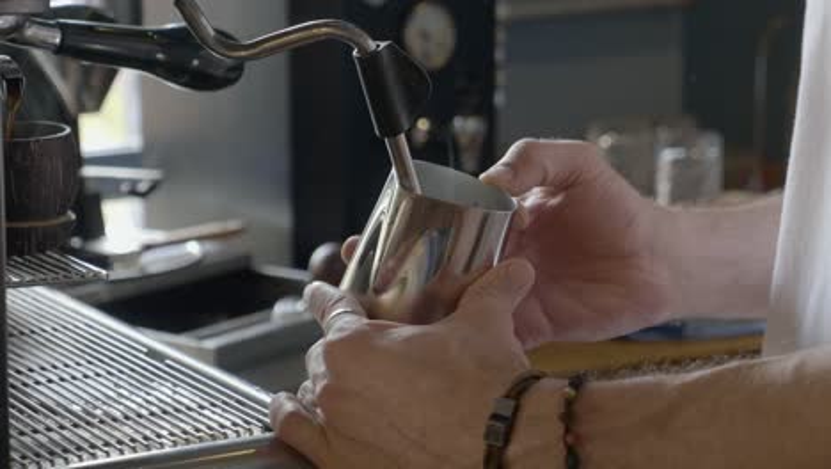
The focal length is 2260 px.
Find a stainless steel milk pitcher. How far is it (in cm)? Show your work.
Position in the image: (427, 244)
Opposite edges: (364, 304), (494, 187)
Size in the image = sqrt((494 - 364)**2 + (304 - 187)**2) = 175 px
True size ~ 10.5 cm
Distance from the camera = focal length * true size / size in the image = 2260 * 10.5 / 175 = 135.6 cm
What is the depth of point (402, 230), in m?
1.346
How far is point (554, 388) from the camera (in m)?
1.334
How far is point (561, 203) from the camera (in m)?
1.580
